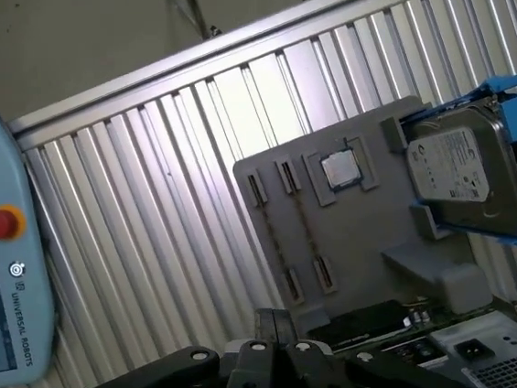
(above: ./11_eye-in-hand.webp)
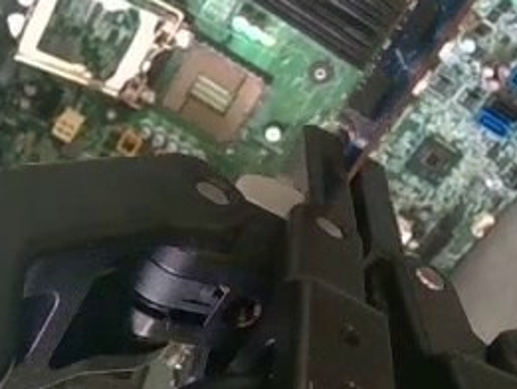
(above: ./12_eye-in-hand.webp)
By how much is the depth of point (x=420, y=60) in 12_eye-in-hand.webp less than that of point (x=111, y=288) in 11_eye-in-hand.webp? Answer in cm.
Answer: 25.1 cm.
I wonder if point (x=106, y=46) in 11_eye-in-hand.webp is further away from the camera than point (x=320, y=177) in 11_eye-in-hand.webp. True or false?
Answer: True.
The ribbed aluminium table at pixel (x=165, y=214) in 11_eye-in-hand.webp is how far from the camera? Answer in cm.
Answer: 39.1 cm.
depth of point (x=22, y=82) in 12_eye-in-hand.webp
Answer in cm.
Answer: 39.6 cm.
